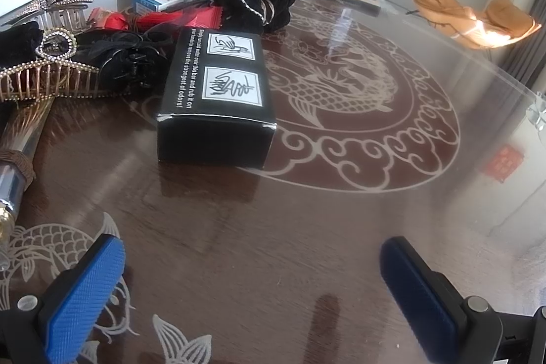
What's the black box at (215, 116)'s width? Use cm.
approximately 5.4 cm
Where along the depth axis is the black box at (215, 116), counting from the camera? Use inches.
approximately 5.5 in
